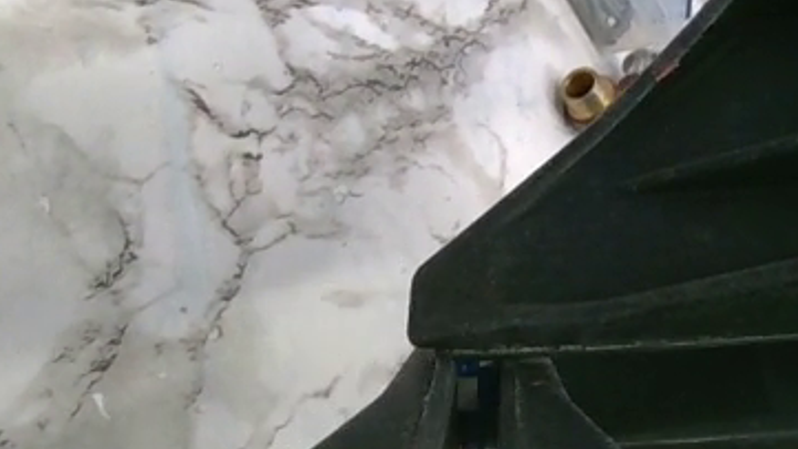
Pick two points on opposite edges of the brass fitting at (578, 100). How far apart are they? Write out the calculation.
Actual size ≈ 2.6 cm
Endpoints: (564, 115), (603, 76)
Size in pixels = √((603 − 564)² + (115 − 76)²) = 55 px
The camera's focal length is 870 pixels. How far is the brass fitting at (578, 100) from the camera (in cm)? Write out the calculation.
Depth = focal length × actual size ÷ size in pixels = 870 × 2.6 ÷ 55 = 41.1 cm
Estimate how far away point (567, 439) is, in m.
0.095
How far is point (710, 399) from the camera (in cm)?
15.9
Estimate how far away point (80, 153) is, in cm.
19.6
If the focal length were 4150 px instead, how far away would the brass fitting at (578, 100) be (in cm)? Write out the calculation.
Depth = focal length × actual size ÷ size in pixels = 4150 × 2.6 ÷ 55 = 196.2 cm
